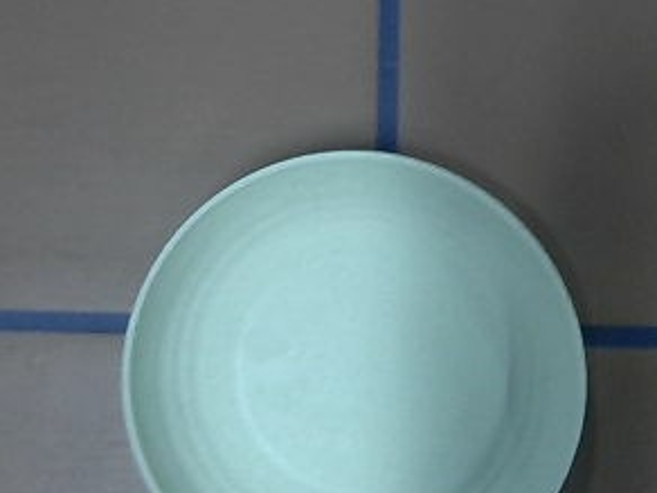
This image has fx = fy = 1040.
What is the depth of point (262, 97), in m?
0.500
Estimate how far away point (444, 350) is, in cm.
49.3
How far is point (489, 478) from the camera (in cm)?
48.9
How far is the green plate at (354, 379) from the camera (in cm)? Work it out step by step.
True size ≈ 21.2 cm
Edges: (124, 380), (583, 380)
Size in the image = 583 - 124 = 459 px
Distance from the camera = focal length · true size / size in the image = 1040 · 21.2 / 459 = 48.0 cm
